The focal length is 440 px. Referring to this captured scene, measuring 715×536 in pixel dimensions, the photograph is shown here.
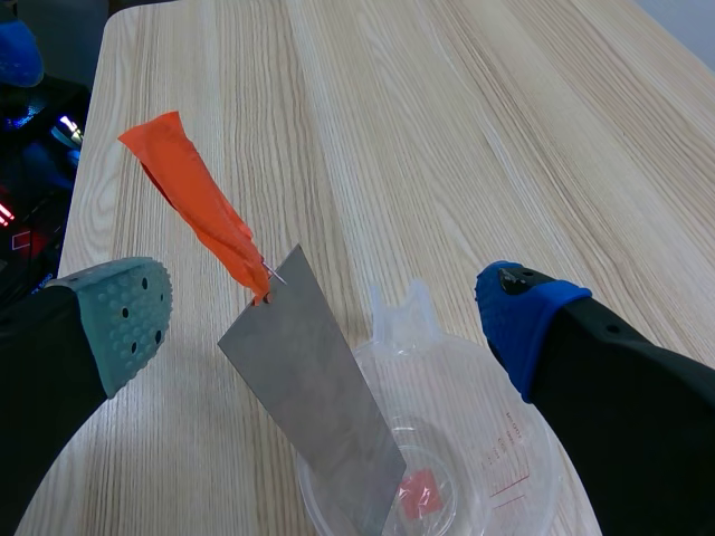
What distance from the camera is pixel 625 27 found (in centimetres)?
46.5

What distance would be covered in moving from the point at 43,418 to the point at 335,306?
8.24 inches

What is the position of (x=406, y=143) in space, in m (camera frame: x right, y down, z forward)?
(0.035, -0.103, 0.368)

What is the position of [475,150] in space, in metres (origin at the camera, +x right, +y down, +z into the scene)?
(0.092, -0.096, 0.363)

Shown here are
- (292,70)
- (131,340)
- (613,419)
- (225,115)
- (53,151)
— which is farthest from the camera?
(53,151)

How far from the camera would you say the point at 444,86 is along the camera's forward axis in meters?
0.411

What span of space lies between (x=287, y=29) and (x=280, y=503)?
45.2 cm

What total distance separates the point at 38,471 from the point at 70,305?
0.101 ft

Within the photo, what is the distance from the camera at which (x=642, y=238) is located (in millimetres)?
311

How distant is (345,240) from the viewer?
1.031 ft

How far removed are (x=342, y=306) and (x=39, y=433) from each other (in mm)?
211

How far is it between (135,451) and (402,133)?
30.2 cm

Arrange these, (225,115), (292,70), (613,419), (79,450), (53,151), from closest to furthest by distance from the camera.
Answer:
(613,419) → (79,450) → (225,115) → (292,70) → (53,151)

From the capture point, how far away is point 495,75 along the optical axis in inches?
16.51

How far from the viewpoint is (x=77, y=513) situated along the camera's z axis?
0.222 m

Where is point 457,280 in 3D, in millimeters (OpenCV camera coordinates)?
(62, 10, 294)

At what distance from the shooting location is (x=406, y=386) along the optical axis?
0.255m

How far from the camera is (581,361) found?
0.083m

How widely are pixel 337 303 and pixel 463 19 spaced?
1.220 feet

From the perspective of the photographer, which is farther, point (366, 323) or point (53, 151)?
point (53, 151)

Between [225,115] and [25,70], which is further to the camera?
[225,115]

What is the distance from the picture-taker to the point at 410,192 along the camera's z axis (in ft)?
1.111

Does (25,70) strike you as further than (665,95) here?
No
